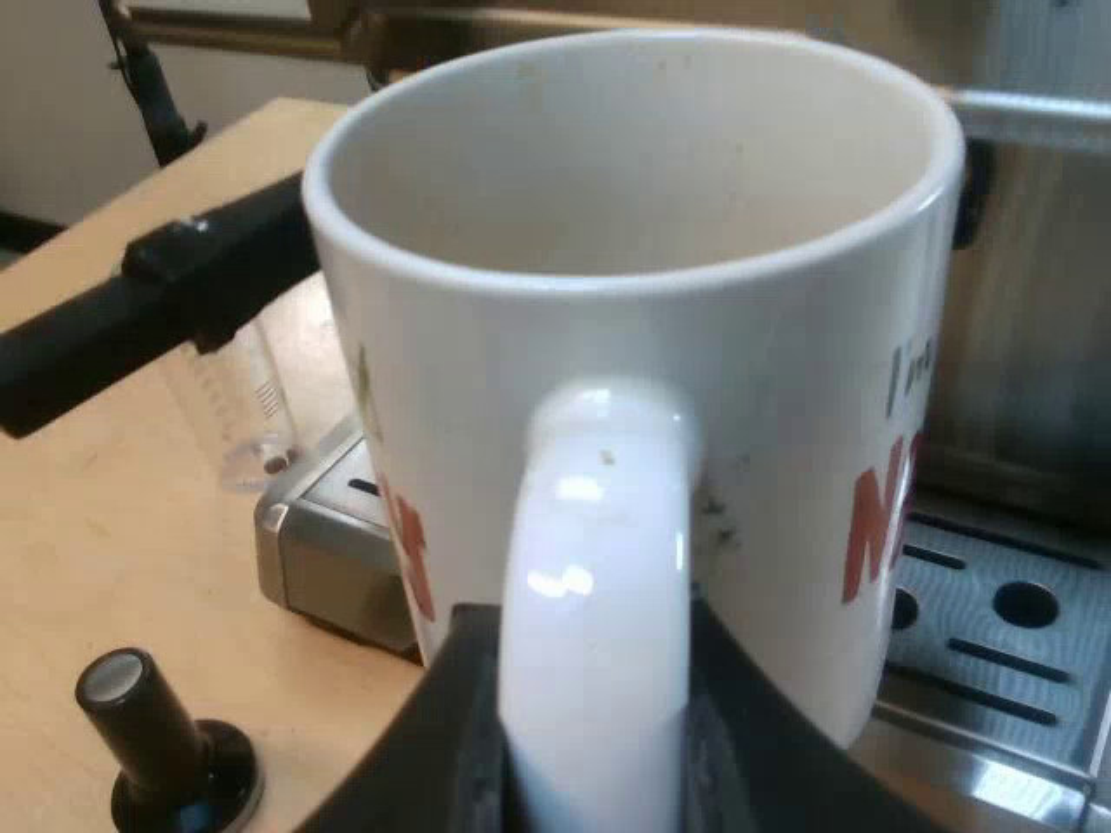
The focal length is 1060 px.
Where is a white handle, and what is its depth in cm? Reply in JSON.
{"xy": [592, 672], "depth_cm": 8.8}
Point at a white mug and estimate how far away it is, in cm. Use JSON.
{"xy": [618, 417], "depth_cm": 11.1}
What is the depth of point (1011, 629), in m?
0.320
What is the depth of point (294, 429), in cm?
50.7
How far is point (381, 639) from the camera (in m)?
0.406
